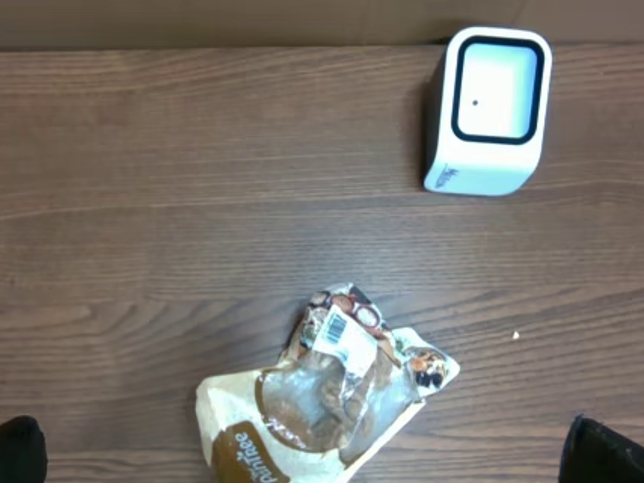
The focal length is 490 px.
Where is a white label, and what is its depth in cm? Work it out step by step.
Pixel: (343, 340)
Edge pixels: (323, 326), (373, 360)
Span in pixels = sqrt((373 - 323)^2 + (360 - 326)^2) = 60 px
True span: about 4.9 cm
Distance = focal length * true span / span in pixels = 490 * 4.9 / 60 = 40.0 cm
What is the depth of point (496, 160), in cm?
40.7
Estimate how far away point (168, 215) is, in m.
0.45
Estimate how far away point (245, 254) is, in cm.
44.5
